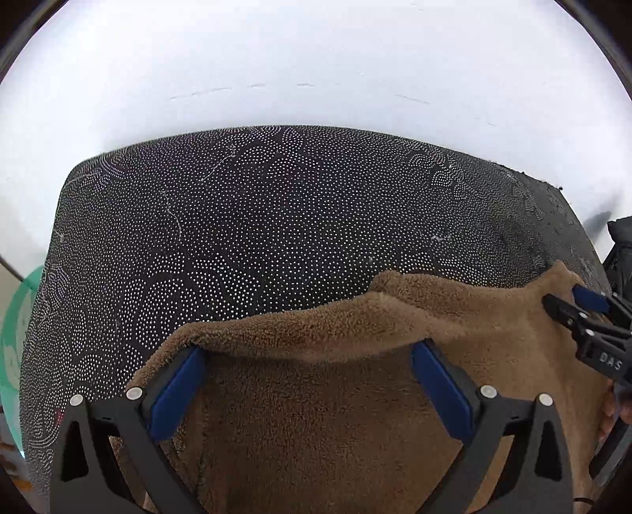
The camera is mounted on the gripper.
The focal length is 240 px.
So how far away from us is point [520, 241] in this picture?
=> 17.8 centimeters, roughly.
